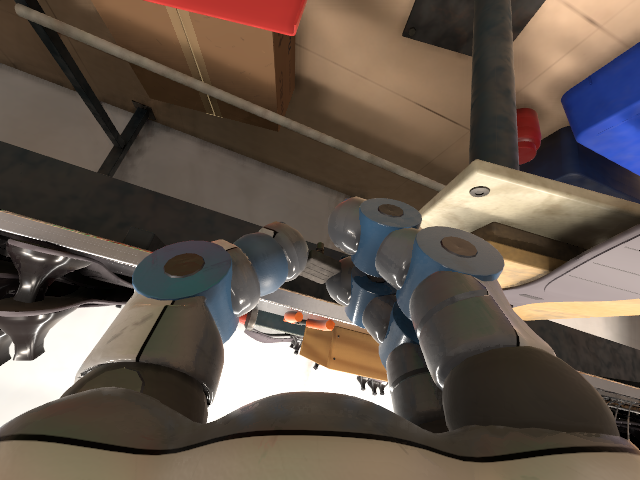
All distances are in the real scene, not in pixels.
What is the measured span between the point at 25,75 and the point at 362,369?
177.9 cm

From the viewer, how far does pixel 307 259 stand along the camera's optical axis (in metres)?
0.11

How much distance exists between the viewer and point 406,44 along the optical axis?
70.3 cm

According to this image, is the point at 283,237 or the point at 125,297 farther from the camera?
the point at 125,297

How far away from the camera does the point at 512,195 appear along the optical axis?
18.5 cm

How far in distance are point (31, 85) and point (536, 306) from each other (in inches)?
73.18

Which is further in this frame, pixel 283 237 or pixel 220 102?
pixel 220 102

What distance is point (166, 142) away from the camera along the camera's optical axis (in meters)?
1.24

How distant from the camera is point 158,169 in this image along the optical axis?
1.20m

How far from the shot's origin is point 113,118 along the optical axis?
1.20 m

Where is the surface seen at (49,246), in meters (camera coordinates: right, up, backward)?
(-0.250, -0.006, -0.242)

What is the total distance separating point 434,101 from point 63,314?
3.234ft

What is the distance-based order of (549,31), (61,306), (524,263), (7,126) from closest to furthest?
(524,263) < (61,306) < (549,31) < (7,126)

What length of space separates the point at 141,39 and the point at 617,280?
3.114 feet

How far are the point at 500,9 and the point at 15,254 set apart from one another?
0.74 meters

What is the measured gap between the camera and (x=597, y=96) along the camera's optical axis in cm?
64.6

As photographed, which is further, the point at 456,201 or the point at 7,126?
the point at 7,126

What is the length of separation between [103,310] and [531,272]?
4.210 feet

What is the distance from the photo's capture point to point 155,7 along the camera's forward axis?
56.6 centimetres

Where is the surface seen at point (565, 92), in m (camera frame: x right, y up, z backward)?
(0.678, 0.407, -0.725)

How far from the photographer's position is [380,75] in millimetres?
798

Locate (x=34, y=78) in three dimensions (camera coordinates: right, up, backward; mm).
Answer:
(-1243, 703, -1143)

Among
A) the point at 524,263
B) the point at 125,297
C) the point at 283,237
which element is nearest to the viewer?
the point at 283,237
